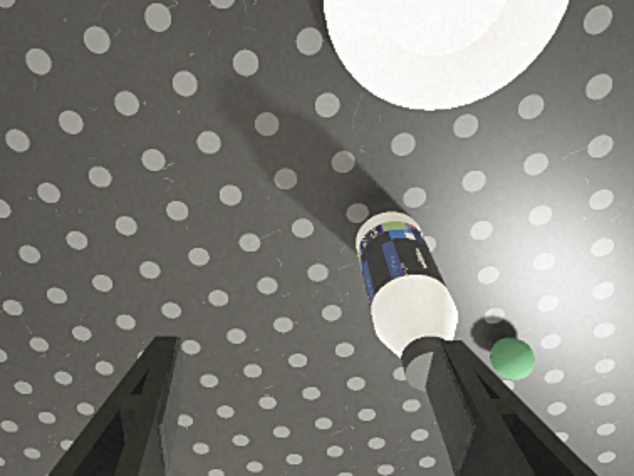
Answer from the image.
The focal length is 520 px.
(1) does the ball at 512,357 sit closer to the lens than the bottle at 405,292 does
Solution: No
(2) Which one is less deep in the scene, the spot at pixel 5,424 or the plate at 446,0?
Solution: The plate at 446,0
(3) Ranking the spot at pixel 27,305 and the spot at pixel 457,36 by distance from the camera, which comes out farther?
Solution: The spot at pixel 27,305
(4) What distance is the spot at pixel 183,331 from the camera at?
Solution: 45.7 centimetres
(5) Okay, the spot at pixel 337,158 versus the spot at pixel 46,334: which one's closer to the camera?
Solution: The spot at pixel 337,158
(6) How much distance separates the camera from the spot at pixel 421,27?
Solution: 33.7 centimetres
